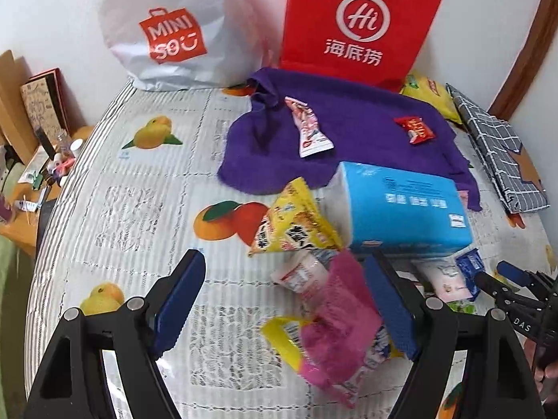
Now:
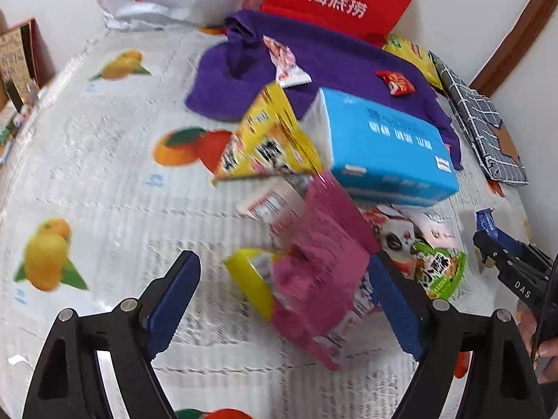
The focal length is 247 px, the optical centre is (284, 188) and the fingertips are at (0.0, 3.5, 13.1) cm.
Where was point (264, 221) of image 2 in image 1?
[294, 291]
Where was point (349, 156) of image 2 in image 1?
[367, 232]
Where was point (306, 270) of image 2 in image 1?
[327, 335]
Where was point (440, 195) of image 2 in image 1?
[454, 248]
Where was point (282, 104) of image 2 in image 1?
[305, 195]
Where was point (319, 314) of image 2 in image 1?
[338, 368]
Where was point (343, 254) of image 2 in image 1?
[356, 323]
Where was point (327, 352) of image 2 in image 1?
[345, 395]
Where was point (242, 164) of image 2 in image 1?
[274, 244]
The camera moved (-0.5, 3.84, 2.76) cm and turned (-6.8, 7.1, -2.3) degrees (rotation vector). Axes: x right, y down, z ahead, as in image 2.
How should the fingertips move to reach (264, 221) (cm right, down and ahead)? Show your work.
In image 1: (294, 291)
Lens distortion: too large to triangulate
Depth ≈ 17.6 cm
Right of the camera = (x - centre x) · depth / focal length = (264 - 284) · 17.6 / 247 = -1.4 cm
Down from the camera = (y - centre y) · depth / focal length = (221 - 188) · 17.6 / 247 = 2.4 cm
Offset = (right, down, depth) - fingertips = (-1.4, 2.4, 17.6) - (0.0, 3.5, 13.1) = (-1.4, -1.1, 4.5) cm
Would closing now pinch that exact spot? no
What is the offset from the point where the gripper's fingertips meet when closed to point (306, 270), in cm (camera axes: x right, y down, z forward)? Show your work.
In image 1: (327, 335)
Lens distortion: too large to triangulate
Depth ≈ 12.7 cm
Right of the camera ≈ 1.2 cm
Down from the camera ≈ 4.4 cm
Offset = (right, down, depth) - fingertips = (1.2, 4.4, 12.7) - (0.0, 3.5, 13.1) = (1.2, 0.9, -0.4) cm
Would closing now pinch that exact spot? yes
